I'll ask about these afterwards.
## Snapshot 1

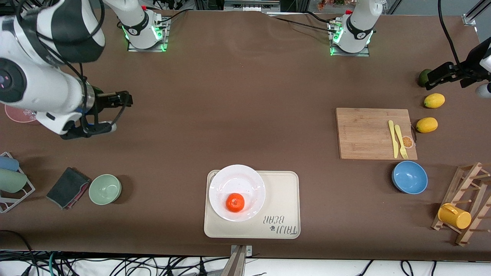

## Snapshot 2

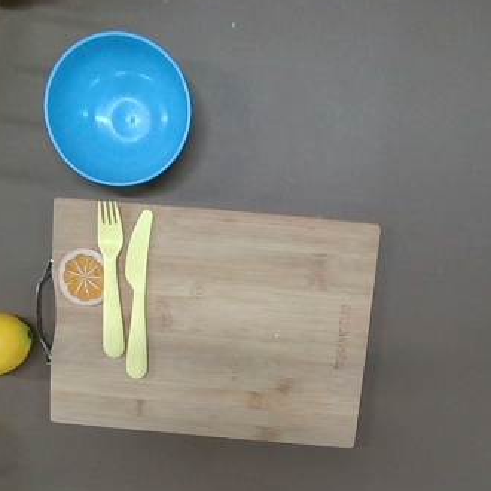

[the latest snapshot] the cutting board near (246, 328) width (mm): 324
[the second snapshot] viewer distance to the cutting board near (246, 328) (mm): 596
